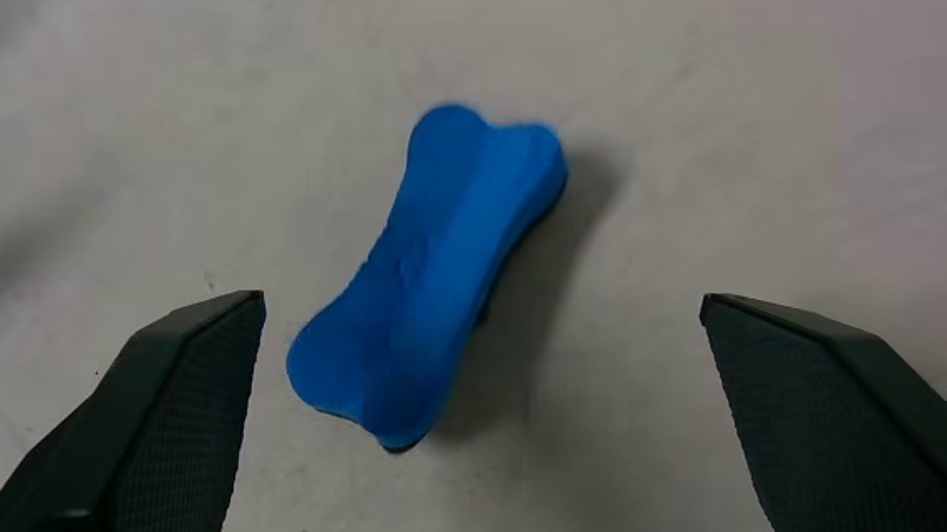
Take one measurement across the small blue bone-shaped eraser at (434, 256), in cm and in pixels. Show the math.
Actual size ≈ 6.9 cm
Endpoints: (343, 418), (509, 125)
Apparent size = √((509 - 343)² + (418 - 125)²) = 337 px
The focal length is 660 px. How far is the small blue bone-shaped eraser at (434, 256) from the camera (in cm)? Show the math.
Distance from the camera = focal length × actual size / apparent size = 660 × 6.9 / 337 = 13.5 cm
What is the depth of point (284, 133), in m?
0.179
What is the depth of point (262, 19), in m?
0.193
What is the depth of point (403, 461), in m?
0.140
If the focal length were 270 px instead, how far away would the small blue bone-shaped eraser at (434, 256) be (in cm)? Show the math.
Distance from the camera = focal length × actual size / apparent size = 270 × 6.9 / 337 = 5.5 cm
